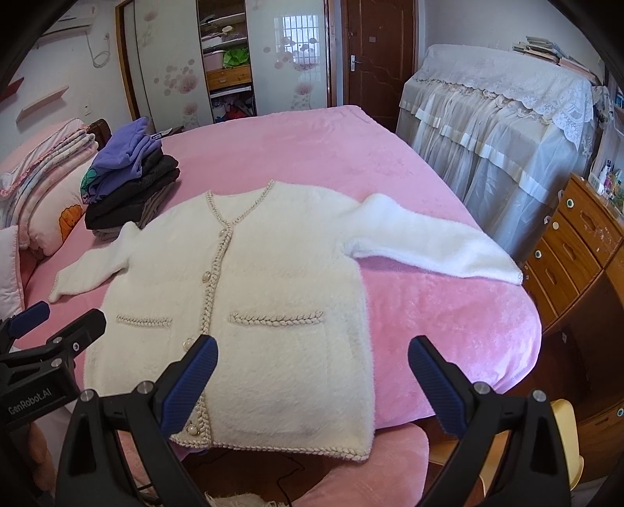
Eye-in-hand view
* **nearer of the spot at x=239, y=378 and the spot at x=203, y=217:** the spot at x=239, y=378
* **estimated depth of the spot at x=500, y=294:** 346 mm
* **the spot at x=468, y=213 distance to camera:** 526 mm
